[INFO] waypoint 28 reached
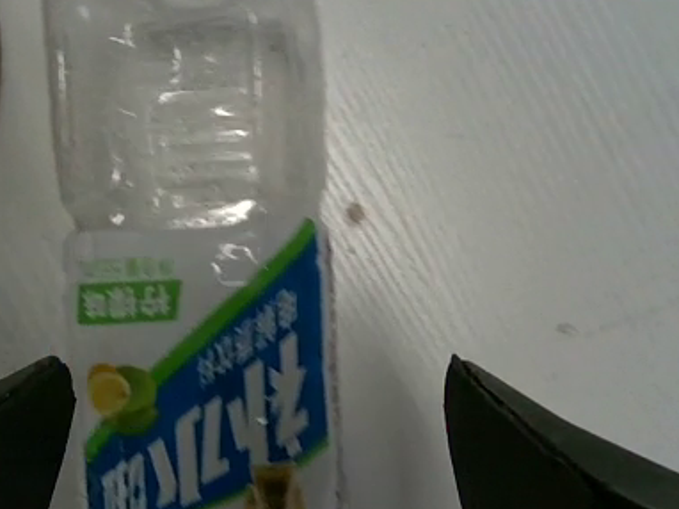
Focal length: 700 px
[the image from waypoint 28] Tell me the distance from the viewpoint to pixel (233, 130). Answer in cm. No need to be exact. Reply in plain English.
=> Relative to the camera, pixel (233, 130) sits at a depth of 15 centimetres.
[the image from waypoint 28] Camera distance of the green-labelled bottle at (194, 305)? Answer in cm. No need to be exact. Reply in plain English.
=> Along the camera's viewing axis, the green-labelled bottle at (194, 305) is 14 centimetres out.
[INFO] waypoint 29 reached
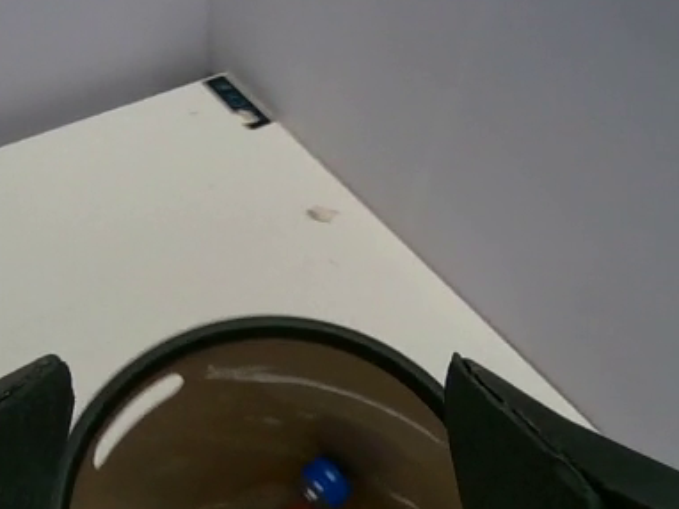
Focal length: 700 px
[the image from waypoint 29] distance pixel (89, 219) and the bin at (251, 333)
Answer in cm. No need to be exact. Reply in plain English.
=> Measured point to point, pixel (89, 219) and the bin at (251, 333) are 42 centimetres apart.
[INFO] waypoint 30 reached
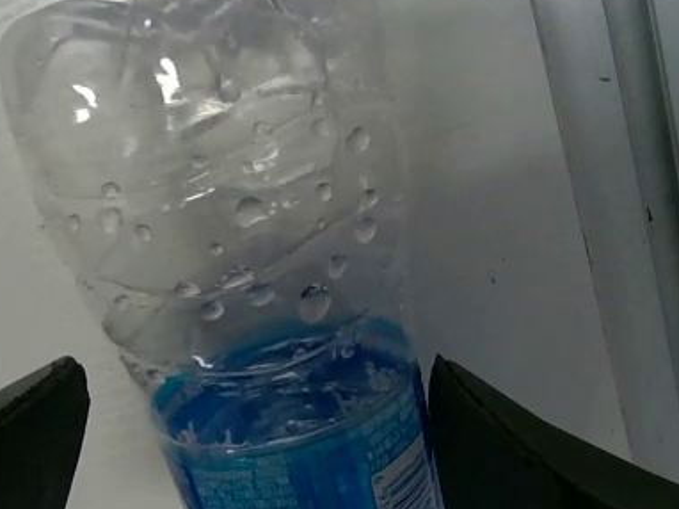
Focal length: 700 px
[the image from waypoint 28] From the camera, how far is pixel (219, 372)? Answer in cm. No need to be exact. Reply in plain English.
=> The camera is separated from pixel (219, 372) by 14 centimetres.
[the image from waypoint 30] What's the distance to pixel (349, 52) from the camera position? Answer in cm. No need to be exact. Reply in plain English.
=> The image puts pixel (349, 52) at a depth of 15 centimetres.
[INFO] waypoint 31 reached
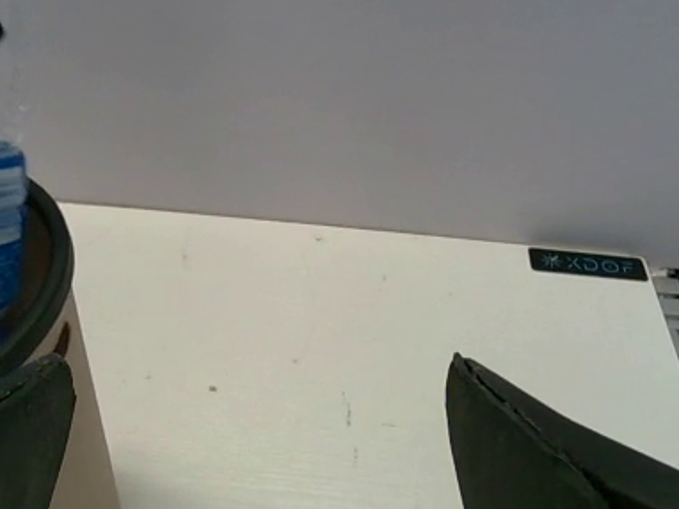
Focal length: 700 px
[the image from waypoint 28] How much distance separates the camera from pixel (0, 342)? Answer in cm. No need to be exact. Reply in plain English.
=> From where the picture was taken, pixel (0, 342) is about 20 centimetres away.
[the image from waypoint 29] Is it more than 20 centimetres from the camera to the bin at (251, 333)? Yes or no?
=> yes
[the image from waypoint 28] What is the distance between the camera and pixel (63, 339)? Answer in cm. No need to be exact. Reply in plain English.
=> The camera's distance to pixel (63, 339) comes out to 20 centimetres.
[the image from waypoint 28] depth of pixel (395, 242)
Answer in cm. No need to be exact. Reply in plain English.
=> Pixel (395, 242) has a depth from the camera of 21 centimetres.
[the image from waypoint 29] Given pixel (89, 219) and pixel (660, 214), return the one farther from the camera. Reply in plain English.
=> Of pixel (89, 219) and pixel (660, 214), the more remote from the camera is pixel (89, 219).
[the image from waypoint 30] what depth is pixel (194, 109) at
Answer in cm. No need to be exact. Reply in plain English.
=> The image puts pixel (194, 109) at a depth of 14 centimetres.
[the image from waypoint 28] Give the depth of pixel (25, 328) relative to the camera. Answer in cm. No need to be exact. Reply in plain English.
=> The scene depth at pixel (25, 328) is 20 centimetres.
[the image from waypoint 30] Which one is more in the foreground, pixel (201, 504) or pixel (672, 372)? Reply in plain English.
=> Of pixel (672, 372) and pixel (201, 504), the one nearer the lens is pixel (201, 504).
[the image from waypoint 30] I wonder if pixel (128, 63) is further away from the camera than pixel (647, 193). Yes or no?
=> no
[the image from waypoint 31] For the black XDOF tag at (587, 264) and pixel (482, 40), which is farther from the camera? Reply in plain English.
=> Out of the black XDOF tag at (587, 264) and pixel (482, 40), the one further from the camera is the black XDOF tag at (587, 264).
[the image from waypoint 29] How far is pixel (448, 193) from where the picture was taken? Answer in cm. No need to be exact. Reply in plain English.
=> Pixel (448, 193) sits 67 centimetres from the camera.
